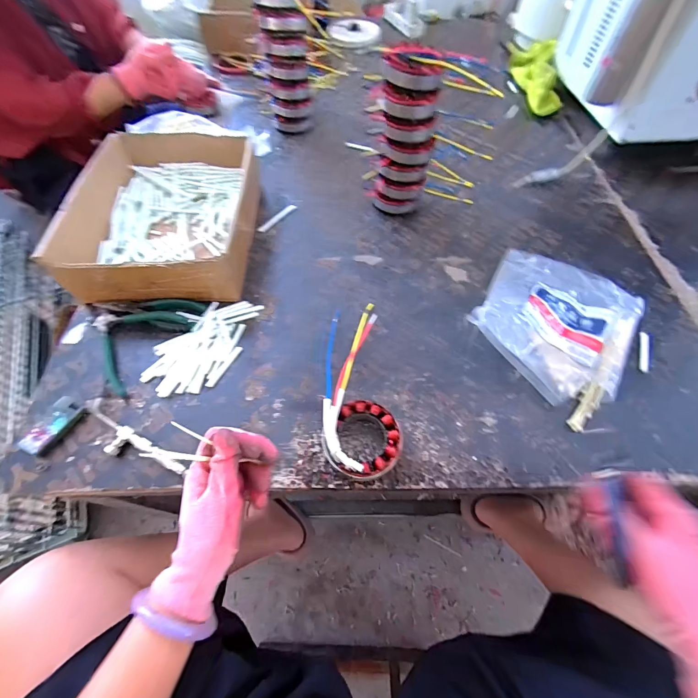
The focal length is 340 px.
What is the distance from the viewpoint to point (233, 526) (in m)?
0.29

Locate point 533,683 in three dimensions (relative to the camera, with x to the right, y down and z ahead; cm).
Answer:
(20.4, 37.0, 38.0)

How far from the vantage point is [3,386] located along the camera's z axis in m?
0.69

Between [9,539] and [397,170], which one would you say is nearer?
[397,170]

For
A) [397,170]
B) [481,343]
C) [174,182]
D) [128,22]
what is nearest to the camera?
[481,343]

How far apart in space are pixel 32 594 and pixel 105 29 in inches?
43.57

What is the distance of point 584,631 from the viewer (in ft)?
1.59

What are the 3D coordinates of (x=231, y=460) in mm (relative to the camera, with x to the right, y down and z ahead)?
(-102, 97, 298)

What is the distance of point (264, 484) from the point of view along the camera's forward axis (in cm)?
32.2

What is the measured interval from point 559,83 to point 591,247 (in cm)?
55.3

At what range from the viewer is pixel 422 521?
86.6 cm

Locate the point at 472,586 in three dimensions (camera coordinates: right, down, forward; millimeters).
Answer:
(287, 551, 796)

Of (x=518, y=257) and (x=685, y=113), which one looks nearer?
(x=518, y=257)

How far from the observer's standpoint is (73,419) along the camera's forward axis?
411 mm

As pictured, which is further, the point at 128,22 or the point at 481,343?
the point at 128,22

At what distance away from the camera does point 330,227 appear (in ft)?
1.97

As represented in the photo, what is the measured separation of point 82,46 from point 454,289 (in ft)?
3.22

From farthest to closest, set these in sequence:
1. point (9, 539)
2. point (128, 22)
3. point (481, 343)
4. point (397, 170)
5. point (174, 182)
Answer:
point (128, 22)
point (9, 539)
point (174, 182)
point (397, 170)
point (481, 343)

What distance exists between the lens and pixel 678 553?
0.843 ft

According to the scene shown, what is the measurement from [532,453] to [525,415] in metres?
0.05

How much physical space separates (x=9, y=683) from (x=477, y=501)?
681 millimetres

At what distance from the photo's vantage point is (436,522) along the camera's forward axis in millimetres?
859

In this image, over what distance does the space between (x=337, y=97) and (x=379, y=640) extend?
4.173ft
